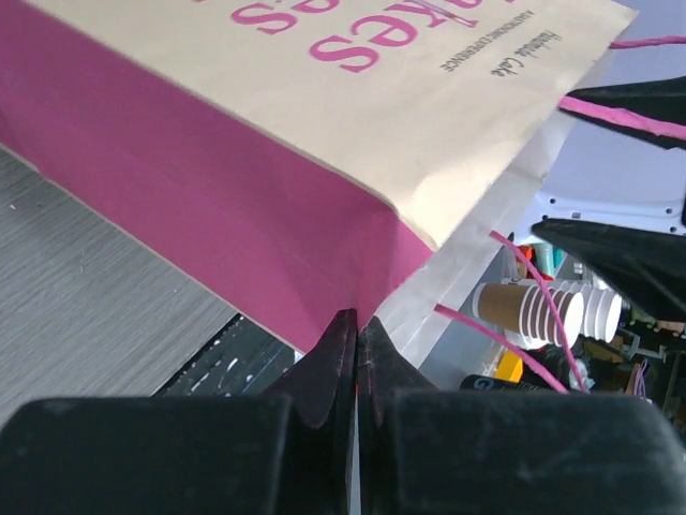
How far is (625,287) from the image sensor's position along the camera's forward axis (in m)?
0.203

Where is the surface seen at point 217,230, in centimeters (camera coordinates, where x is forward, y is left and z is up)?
(16.3, 4.4, 0.9)

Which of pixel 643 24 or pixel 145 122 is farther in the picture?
pixel 643 24

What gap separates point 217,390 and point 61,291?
6.38 inches

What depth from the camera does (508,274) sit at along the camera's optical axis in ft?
2.953

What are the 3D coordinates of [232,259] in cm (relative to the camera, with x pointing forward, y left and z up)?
(16.9, 4.0, -0.1)

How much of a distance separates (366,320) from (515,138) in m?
0.065

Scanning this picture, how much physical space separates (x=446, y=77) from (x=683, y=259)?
11.3 cm

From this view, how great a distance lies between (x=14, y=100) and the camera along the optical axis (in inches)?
8.19

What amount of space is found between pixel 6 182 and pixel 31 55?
14.6 cm

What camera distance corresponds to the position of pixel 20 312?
29.9cm

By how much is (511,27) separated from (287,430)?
0.590 ft

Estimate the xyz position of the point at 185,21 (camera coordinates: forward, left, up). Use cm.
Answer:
(14.4, 4.8, 7.2)

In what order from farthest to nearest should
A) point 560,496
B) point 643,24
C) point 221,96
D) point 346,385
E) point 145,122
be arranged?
point 643,24
point 145,122
point 221,96
point 346,385
point 560,496

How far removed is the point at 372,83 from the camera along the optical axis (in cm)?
13.2

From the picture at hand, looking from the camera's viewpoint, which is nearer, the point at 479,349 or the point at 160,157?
the point at 160,157

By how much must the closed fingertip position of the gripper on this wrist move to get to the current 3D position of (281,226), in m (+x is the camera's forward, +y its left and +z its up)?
(-0.012, 0.022, 0.028)

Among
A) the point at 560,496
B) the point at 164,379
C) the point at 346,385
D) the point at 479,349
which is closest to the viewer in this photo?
the point at 560,496

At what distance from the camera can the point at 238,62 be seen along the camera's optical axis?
13.2cm

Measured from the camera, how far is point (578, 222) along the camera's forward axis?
0.612 ft

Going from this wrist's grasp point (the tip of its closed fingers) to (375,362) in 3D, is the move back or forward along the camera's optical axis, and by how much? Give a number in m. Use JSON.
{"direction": "back", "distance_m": 0.054}

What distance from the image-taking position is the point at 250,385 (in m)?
0.448

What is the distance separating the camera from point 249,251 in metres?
0.158

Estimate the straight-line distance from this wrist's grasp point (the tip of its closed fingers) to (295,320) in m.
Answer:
0.027

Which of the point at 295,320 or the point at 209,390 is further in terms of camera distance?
the point at 209,390

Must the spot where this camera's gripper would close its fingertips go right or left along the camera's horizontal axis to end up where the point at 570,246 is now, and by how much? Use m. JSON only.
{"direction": "right", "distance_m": 0.094}
